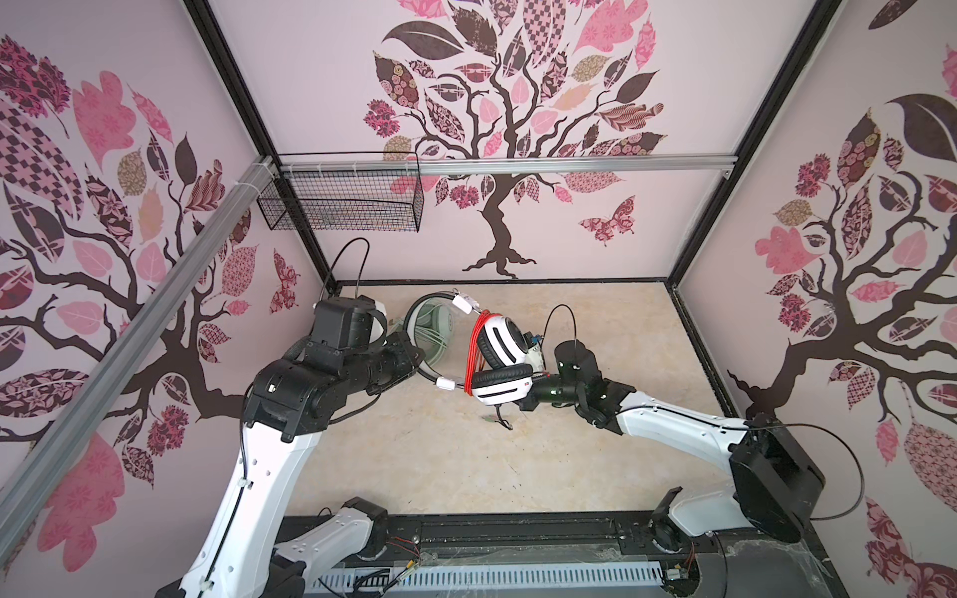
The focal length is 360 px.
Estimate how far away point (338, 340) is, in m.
0.419
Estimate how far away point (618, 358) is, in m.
1.041
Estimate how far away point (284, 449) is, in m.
0.366
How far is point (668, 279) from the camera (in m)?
1.266
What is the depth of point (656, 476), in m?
0.840
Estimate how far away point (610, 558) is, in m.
0.734
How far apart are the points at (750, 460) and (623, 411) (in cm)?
18.1
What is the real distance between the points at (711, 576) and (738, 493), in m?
0.408
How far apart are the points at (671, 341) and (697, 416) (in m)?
0.625
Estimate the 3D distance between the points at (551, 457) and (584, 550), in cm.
19.5
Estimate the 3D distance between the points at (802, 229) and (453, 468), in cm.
93.7
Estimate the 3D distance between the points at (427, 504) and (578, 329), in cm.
63.8
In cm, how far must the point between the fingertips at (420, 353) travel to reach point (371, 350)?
13.5
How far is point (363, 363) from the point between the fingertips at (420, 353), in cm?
16.6
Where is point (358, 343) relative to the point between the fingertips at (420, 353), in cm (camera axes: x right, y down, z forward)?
-4.2, -3.3, -19.1
